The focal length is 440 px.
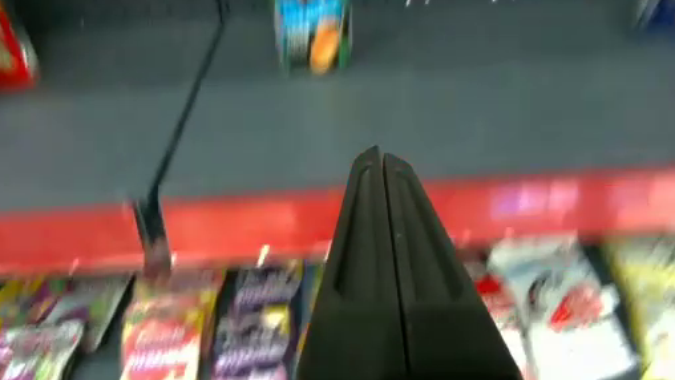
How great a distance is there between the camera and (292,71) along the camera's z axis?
38.7cm

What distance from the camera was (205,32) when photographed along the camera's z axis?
1.525 ft

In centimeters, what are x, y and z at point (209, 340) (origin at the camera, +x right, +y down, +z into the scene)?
(-18.3, 21.7, 63.6)

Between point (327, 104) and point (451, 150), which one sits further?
point (327, 104)

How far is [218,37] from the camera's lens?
1.489 feet

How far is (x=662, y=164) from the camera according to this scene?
0.262m

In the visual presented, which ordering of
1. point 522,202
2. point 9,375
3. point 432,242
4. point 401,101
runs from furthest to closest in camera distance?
1. point 9,375
2. point 401,101
3. point 522,202
4. point 432,242

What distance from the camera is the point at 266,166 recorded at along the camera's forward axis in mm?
288

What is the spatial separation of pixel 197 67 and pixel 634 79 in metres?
0.371

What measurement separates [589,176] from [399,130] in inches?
4.84

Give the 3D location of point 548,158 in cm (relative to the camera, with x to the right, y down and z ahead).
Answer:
(13.3, -2.0, 27.1)

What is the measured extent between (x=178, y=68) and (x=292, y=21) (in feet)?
0.399

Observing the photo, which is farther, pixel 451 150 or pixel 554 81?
pixel 554 81

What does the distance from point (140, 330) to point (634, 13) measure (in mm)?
721

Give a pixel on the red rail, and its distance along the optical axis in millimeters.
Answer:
(257, 219), 276 millimeters

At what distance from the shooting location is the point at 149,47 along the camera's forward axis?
1.475 feet

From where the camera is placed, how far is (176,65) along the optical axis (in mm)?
413

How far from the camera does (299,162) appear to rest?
28.8 centimetres
